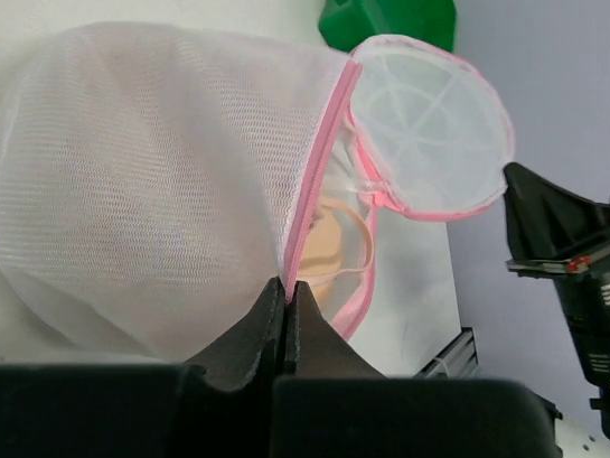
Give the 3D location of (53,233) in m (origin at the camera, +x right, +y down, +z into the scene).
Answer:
(-0.096, 0.002, 0.167)

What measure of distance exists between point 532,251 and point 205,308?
0.956ft

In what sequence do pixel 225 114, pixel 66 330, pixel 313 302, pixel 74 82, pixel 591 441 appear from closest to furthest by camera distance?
pixel 313 302 → pixel 225 114 → pixel 74 82 → pixel 66 330 → pixel 591 441

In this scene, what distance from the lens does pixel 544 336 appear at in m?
0.736

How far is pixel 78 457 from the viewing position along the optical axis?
3.0 centimetres

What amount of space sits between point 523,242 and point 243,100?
29.2 centimetres

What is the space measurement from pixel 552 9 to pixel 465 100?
499 millimetres

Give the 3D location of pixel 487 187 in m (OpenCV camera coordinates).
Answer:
(0.142, -0.032, 0.339)

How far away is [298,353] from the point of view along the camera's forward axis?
0.084m

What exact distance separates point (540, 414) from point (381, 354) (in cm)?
49.9

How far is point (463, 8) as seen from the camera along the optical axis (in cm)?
77.0

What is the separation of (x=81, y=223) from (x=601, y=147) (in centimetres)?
74.9

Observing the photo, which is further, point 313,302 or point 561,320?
point 561,320

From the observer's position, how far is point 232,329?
0.098m

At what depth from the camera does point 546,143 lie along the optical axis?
0.709 meters

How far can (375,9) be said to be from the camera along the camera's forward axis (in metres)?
0.629

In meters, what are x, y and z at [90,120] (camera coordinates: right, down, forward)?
(-0.085, -0.043, 0.173)

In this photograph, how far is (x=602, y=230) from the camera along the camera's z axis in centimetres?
34.6

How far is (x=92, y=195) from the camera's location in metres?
0.163

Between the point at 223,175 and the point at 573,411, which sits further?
the point at 573,411

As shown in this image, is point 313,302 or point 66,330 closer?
point 313,302

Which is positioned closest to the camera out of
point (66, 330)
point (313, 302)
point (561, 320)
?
point (313, 302)

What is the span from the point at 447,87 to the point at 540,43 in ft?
1.590
